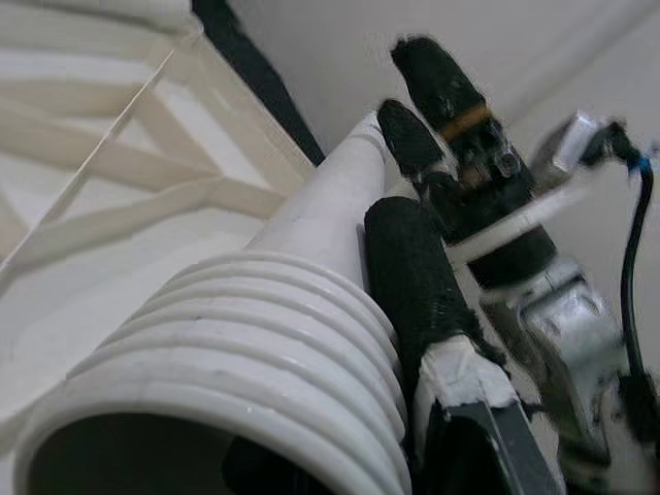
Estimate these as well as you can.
<question>Quick one: point (20, 29) or point (33, 431), which is farther out from the camera?</question>
<answer>point (20, 29)</answer>
<question>What's the depth to point (268, 360) in centimeters? Just the number.</question>
<answer>6.1</answer>
<question>Compare point (235, 198) with point (349, 424): which one is closer to the camera?</question>
<answer>point (349, 424)</answer>
<question>Need to know if point (244, 310) is further from the camera than point (274, 185). (Y/N)</question>
<answer>N</answer>
<question>How far is point (20, 29) away from point (349, 424) in centimeters? Just the number.</question>
<answer>37.6</answer>
<question>need distance point (268, 360) to point (33, 431)
Report lengths in centimeters. Just the number.</question>
<answer>3.5</answer>
